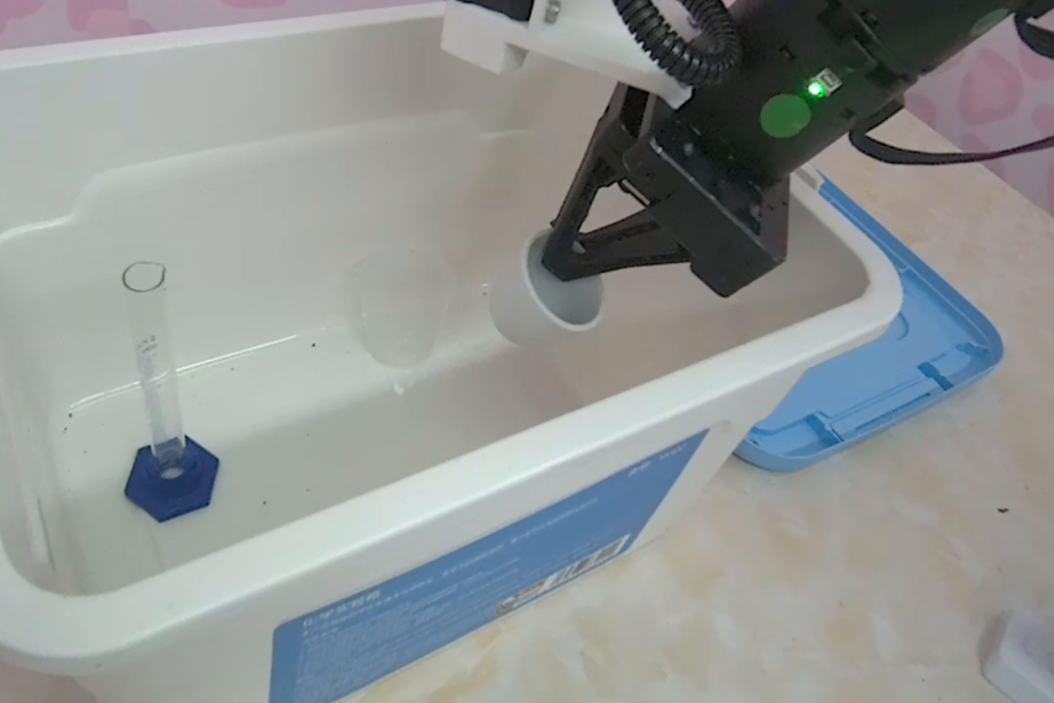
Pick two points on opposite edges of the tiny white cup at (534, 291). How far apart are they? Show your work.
True size ≈ 4.2 cm
Opposite edges: (507, 267), (581, 333)
Size in pixels = sqrt((581 - 507)^2 + (333 - 267)^2) = 99 px
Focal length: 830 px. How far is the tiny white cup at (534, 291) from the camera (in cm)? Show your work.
Depth = focal length * true size / size in pixels = 830 * 4.2 / 99 = 35.2 cm
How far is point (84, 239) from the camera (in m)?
0.37
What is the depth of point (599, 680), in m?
0.37
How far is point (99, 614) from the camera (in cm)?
18.1
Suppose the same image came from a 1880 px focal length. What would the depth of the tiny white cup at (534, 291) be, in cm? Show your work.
Depth = focal length * true size / size in pixels = 1880 * 4.2 / 99 = 79.8 cm
